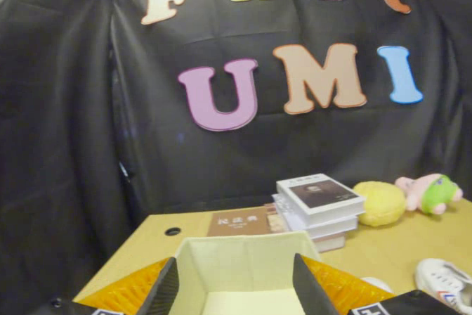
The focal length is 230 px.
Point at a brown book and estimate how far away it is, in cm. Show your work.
Position in the image: (239, 221)
Endpoints: (209, 225), (268, 219)
Span in the image = √((268 − 209)² + (225 − 219)²) = 59 px
Real span ≈ 18.1 cm
Depth = focal length × real span ÷ span in the image = 230 × 18.1 ÷ 59 = 70.6 cm
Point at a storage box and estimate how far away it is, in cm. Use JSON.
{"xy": [238, 303], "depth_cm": 34.6}
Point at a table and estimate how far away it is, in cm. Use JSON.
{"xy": [414, 247], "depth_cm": 41.5}
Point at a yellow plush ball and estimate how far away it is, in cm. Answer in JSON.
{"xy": [381, 204], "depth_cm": 53.0}
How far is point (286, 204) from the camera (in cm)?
65.8
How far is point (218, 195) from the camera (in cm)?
100.8
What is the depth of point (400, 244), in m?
0.446
